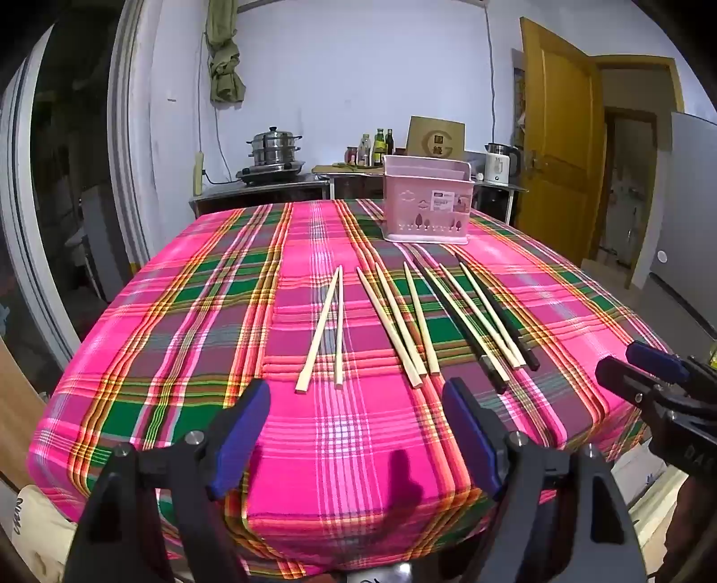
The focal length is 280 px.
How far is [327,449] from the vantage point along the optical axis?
14.9 cm

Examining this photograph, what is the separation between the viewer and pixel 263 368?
0.668ft

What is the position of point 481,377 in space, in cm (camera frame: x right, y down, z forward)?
(9.9, 5.4, 19.4)

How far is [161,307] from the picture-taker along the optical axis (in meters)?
0.277

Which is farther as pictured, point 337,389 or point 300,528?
point 337,389

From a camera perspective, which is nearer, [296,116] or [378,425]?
[378,425]

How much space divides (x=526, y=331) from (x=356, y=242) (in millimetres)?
289

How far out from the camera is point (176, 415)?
0.159 meters

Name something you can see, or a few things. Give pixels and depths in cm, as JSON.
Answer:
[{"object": "pink plaid tablecloth", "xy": [179, 323], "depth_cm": 25.1}, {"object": "steamer pot", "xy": [274, 150], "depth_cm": 124.0}, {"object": "yellow door", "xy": [560, 157], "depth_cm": 119.8}, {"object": "pink utensil basket", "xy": [426, 202], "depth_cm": 40.4}]

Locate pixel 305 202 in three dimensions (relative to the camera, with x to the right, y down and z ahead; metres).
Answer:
(-0.135, -0.288, 0.711)

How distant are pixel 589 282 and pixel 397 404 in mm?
404

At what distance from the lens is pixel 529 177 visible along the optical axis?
1276 millimetres

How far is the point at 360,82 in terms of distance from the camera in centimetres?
129.1

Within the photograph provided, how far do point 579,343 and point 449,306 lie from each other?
155mm

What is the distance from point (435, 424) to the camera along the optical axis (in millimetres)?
162

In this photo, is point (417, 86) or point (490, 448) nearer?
point (490, 448)

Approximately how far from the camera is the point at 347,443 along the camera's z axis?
15.2 centimetres

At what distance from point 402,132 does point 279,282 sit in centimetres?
163.8
